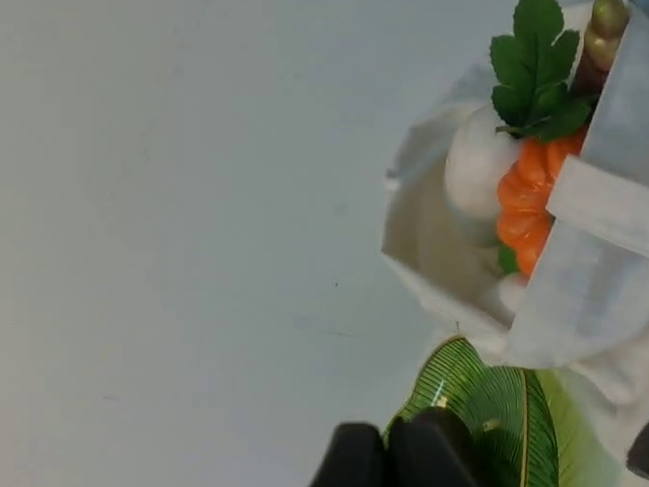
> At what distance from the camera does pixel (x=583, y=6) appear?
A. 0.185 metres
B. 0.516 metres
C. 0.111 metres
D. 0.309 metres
B
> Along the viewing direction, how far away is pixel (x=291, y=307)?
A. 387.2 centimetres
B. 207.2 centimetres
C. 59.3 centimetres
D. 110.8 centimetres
C
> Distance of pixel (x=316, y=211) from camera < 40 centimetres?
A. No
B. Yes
A
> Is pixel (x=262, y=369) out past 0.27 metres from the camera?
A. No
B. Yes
B
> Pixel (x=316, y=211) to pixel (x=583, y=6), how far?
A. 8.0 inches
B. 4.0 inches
A
